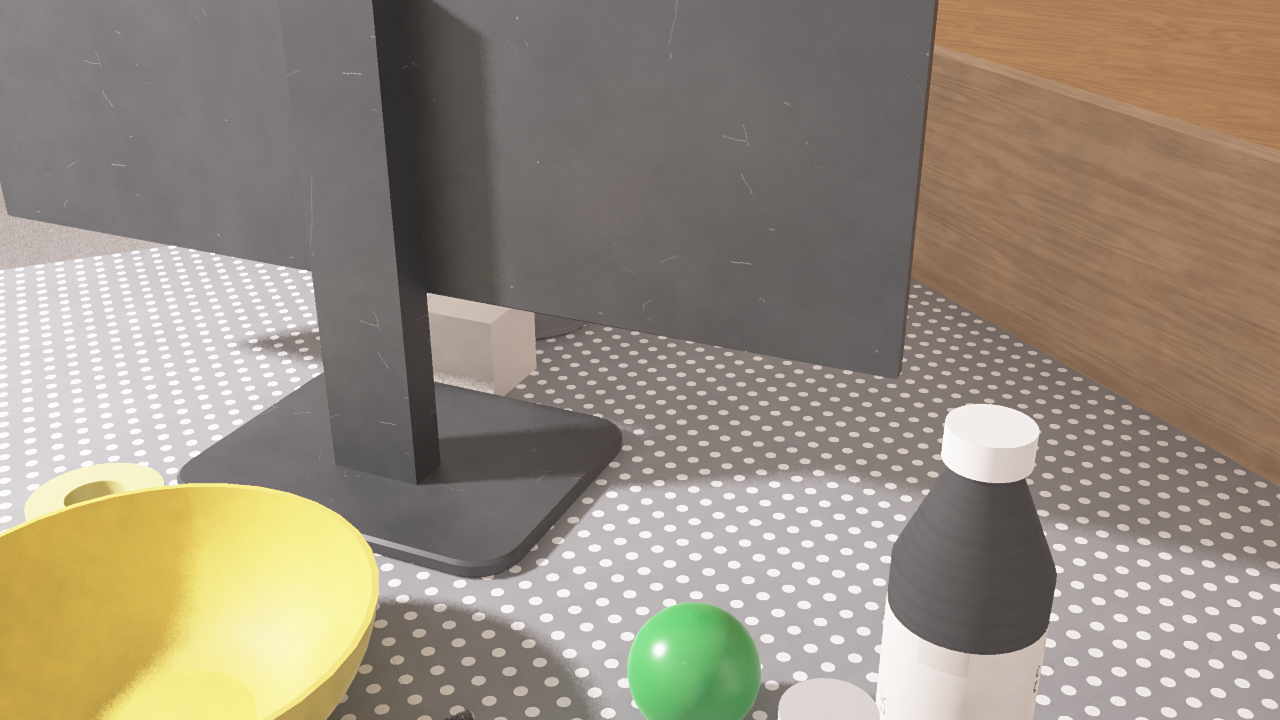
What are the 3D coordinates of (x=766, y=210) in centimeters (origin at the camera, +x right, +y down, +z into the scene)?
(5.8, -6.9, 57.5)

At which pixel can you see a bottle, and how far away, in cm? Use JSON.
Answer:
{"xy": [970, 581], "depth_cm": 41.3}

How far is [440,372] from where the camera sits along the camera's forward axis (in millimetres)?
818

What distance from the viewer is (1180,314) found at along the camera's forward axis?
76.0 cm

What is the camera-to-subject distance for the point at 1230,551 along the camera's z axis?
2.164 ft

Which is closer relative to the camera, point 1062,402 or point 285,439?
point 285,439

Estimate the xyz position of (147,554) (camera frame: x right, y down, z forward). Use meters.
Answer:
(-0.232, 0.092, 0.591)

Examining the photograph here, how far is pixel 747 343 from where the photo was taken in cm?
60.8

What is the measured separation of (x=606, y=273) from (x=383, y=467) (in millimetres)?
183

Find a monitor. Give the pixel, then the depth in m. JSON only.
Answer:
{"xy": [486, 197], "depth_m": 0.636}

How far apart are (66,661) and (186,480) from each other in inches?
6.30

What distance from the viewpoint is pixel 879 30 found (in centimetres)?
52.2

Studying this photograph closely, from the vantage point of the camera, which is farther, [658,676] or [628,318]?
[628,318]

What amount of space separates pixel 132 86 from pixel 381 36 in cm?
19.3

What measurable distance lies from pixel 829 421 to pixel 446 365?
24.8 cm

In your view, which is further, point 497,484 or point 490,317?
point 490,317

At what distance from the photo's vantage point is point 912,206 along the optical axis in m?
0.546

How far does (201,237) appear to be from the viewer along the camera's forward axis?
72.9 centimetres

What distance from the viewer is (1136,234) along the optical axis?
2.557 feet
